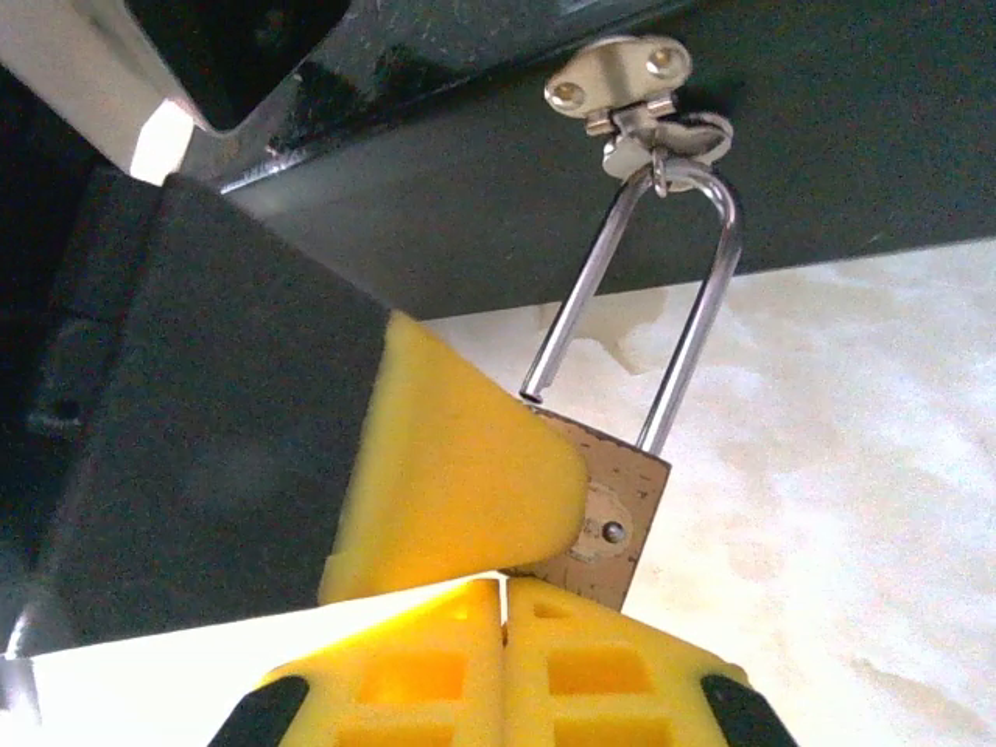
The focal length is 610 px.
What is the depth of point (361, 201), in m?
0.14
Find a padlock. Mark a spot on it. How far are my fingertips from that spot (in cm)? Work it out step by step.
Where the fingertips would meet: at (502, 611), depth ≈ 9.3 cm
Padlock: at (627, 475), depth ≈ 9.4 cm
Ahead = object depth - fingertip depth = 9.4 - 9.3 = 0.1 cm
Right of the fingertips ≈ 1.9 cm
Down from the fingertips ≈ -2.1 cm
Total distance = √(ahead² + right² + down²) = √(0.1² + 1.9² + (-2.1)²) = 2.8 cm
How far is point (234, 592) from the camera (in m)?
0.07
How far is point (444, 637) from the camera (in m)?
0.07
